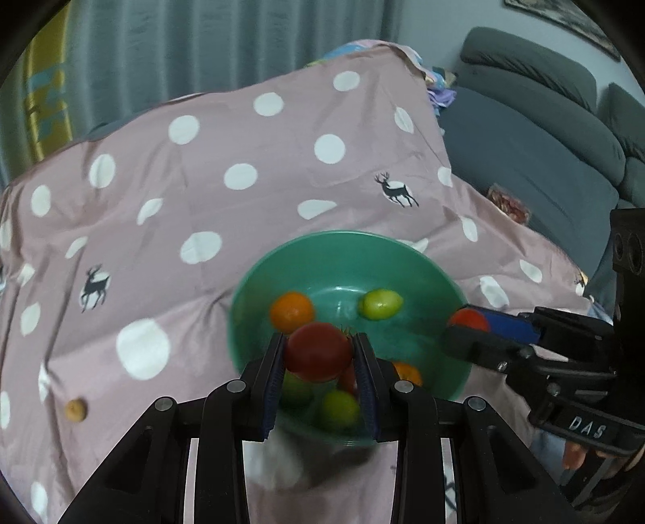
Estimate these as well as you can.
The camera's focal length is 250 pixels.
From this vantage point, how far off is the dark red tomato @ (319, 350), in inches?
approx. 4.0 inches

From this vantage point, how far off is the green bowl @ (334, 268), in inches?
approx. 11.0 inches

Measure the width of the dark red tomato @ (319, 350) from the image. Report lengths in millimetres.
approx. 29 millimetres

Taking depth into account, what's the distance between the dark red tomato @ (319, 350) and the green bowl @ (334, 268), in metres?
approx. 0.182 metres

